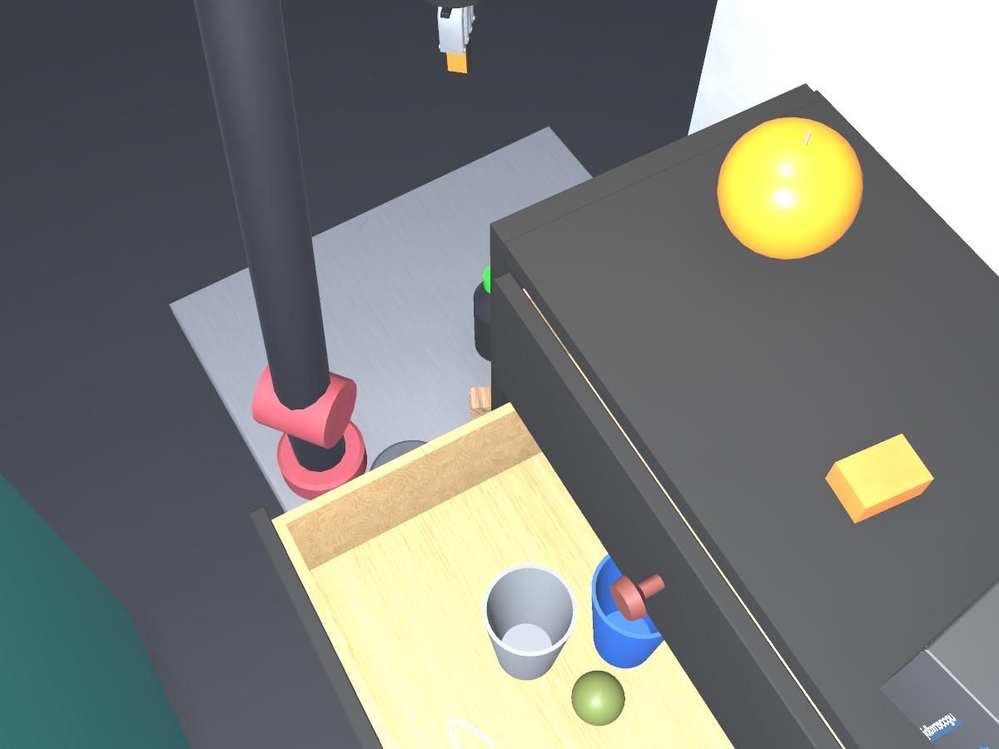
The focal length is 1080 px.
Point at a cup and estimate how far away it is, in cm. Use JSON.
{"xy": [529, 618], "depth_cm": 83.9}
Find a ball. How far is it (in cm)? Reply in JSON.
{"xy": [598, 697], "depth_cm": 78.3}
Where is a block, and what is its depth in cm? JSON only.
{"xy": [479, 401], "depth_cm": 111.5}
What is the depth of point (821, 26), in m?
1.21
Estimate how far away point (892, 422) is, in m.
0.61
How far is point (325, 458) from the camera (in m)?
1.04
